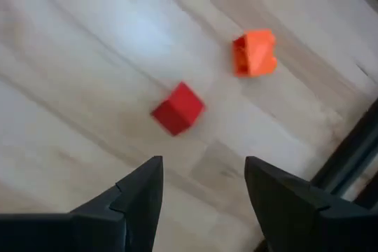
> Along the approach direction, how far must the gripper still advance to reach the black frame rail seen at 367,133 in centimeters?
10.7cm
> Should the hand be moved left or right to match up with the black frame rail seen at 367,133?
Right
